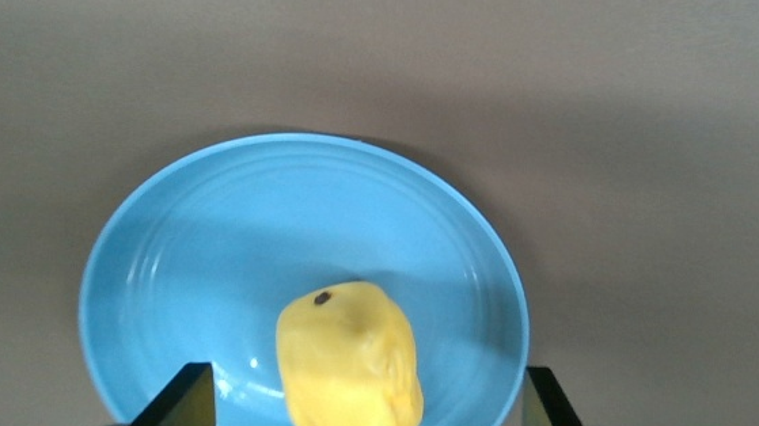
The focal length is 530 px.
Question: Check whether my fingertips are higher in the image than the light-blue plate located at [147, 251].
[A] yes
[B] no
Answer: [B] no

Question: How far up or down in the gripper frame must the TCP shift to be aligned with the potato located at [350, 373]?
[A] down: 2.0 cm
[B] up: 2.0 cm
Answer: [A] down: 2.0 cm

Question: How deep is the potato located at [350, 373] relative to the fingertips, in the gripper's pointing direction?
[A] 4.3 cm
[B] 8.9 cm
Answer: [A] 4.3 cm

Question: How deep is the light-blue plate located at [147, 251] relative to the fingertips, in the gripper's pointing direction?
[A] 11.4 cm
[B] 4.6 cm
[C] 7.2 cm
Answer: [C] 7.2 cm

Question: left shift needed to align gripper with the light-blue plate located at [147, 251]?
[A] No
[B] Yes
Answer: [B] Yes

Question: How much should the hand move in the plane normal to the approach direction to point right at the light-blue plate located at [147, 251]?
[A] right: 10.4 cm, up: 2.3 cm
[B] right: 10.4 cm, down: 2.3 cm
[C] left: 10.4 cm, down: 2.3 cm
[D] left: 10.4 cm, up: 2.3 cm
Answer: [D] left: 10.4 cm, up: 2.3 cm

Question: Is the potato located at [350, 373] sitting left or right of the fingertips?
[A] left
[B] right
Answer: [A] left

